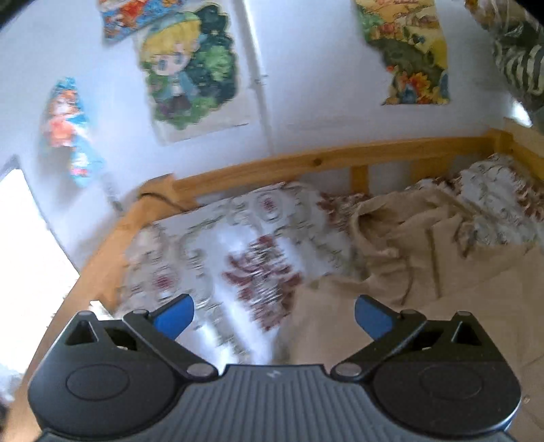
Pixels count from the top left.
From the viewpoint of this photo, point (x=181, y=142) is 615 mm away.
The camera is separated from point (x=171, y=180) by 624 mm.
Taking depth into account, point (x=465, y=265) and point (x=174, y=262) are 573 mm apart.
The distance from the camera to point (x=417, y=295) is 400 mm.
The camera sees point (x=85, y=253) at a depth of 839 mm.
